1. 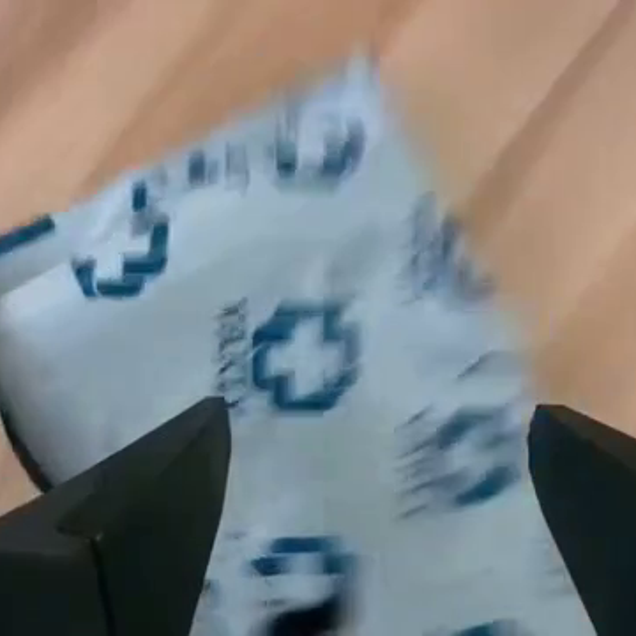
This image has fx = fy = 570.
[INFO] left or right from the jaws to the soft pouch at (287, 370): Left.
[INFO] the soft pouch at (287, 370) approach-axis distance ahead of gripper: 5cm.
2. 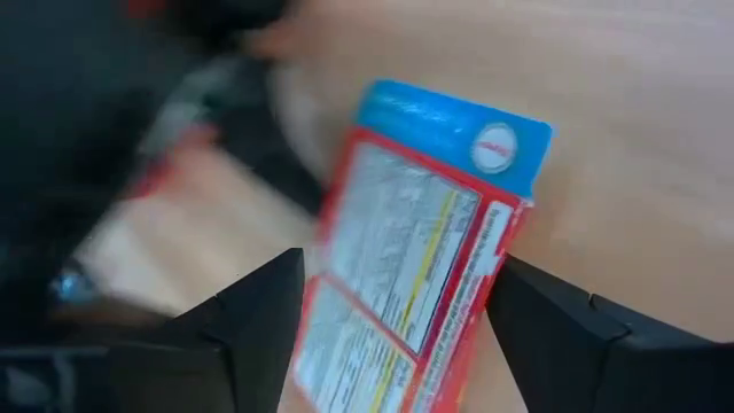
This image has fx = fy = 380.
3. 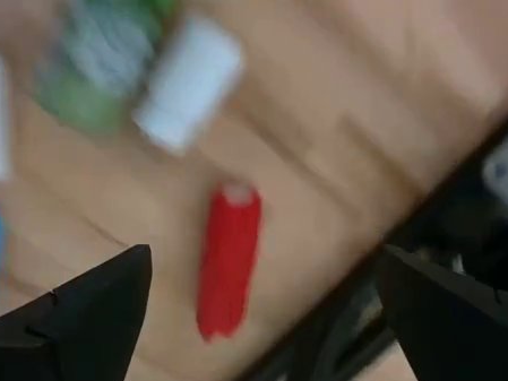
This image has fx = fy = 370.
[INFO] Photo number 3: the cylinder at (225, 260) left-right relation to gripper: Left.
